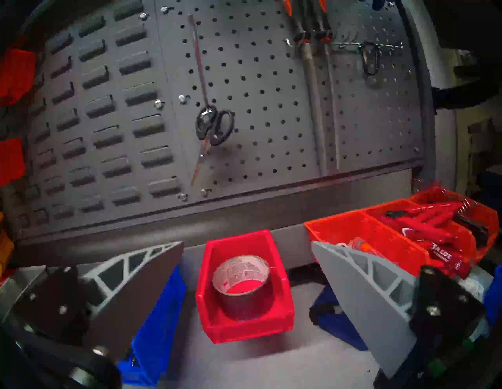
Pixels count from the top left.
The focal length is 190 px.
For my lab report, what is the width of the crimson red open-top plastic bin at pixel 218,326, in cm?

10.4 centimeters.

